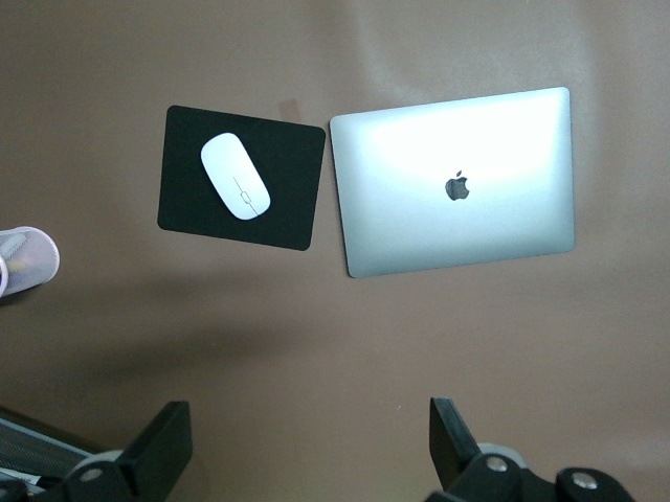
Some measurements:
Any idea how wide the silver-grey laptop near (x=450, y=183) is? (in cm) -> 20.8 centimeters.
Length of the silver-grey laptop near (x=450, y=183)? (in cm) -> 30.2 centimeters.
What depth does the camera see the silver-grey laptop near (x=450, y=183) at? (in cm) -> 52.4 centimeters.
